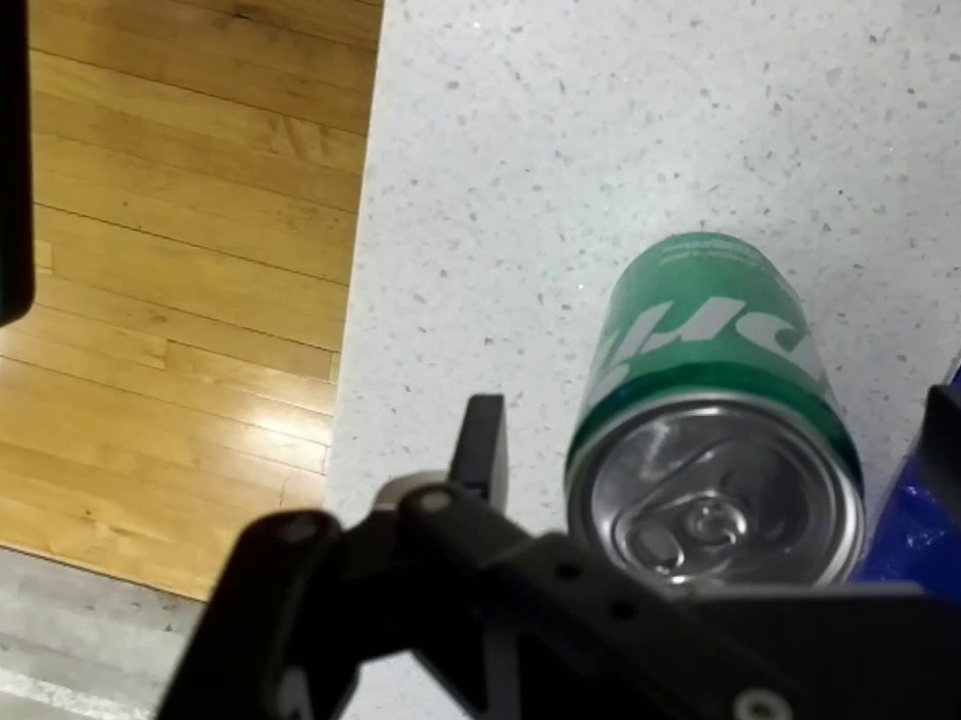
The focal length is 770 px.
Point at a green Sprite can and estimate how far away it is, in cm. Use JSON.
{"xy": [711, 481], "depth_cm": 13.9}
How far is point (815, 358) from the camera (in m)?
0.163
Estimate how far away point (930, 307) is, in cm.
22.7
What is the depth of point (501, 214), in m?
0.233
